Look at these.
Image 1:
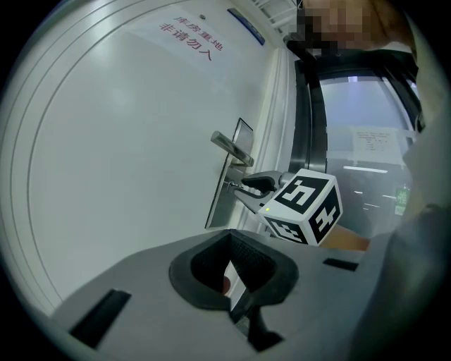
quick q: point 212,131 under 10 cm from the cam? no
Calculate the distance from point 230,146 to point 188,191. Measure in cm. 13.6 cm
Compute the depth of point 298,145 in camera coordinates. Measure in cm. 55.1 cm
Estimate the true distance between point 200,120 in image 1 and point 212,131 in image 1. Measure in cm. 4.0 cm
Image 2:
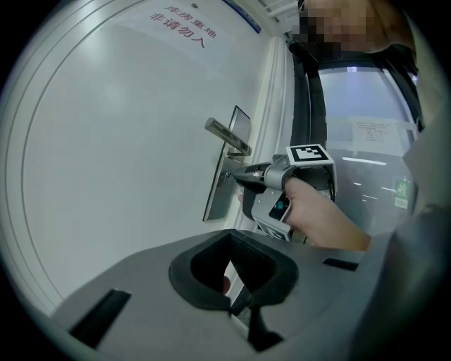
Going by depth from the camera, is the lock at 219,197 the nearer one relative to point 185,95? no
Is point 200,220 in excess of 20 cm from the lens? yes
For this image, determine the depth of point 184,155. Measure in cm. 21.3 cm
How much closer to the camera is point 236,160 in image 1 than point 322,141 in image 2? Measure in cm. 19.9 cm
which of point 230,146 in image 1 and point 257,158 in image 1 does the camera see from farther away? point 257,158 in image 1
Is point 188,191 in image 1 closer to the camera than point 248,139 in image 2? yes
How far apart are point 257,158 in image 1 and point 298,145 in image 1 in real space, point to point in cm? 41.6 cm
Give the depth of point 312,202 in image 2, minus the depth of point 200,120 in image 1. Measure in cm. -10.0 cm
